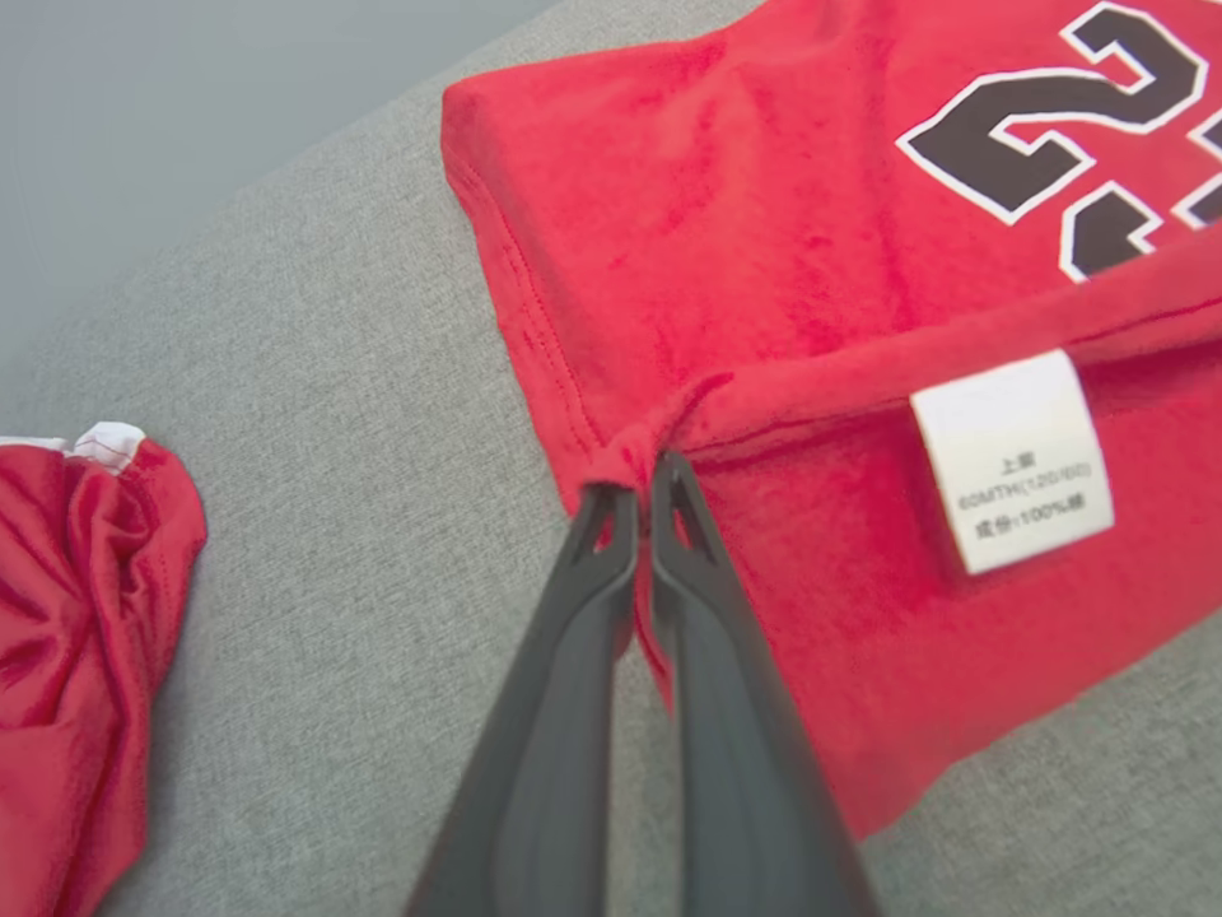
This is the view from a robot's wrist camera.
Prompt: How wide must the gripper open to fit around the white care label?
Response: roughly 2.8cm

